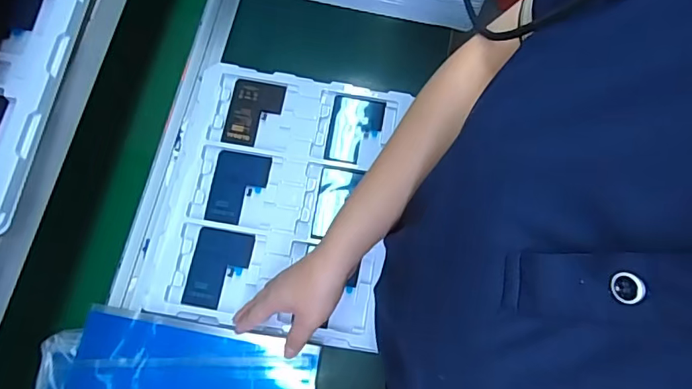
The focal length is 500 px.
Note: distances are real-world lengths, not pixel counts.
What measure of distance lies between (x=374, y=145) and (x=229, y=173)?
182 millimetres

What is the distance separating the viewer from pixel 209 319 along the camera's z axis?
1.852 ft

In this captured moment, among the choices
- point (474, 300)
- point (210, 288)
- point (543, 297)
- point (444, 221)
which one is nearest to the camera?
point (543, 297)

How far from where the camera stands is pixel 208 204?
1.980 feet

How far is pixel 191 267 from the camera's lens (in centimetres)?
58.8

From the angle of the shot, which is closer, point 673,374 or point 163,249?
point 673,374

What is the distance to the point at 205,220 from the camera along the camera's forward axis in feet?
1.951

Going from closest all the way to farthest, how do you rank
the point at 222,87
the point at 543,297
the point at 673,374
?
the point at 673,374 < the point at 543,297 < the point at 222,87

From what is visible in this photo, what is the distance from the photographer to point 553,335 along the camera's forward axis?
206mm

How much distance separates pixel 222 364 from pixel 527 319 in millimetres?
403

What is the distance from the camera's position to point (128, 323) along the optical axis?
54.3 cm

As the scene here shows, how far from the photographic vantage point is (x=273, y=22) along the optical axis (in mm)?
718

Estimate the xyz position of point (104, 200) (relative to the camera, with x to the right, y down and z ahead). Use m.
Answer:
(-0.399, 0.009, 0.833)

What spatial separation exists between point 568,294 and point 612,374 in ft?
0.110

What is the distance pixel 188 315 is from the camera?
56.3 cm

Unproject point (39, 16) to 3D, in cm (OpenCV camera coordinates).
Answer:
(-25.3, -14.7, 41.7)

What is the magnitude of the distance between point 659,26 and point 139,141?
792 mm

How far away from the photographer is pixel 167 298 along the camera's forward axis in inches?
22.43

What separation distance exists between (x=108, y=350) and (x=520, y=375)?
0.465 meters

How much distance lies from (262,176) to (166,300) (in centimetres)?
18.1

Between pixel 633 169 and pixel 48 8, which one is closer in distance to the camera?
pixel 633 169

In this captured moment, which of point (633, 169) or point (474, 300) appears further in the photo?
point (474, 300)

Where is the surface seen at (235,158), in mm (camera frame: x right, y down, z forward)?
(-136, -45, 624)
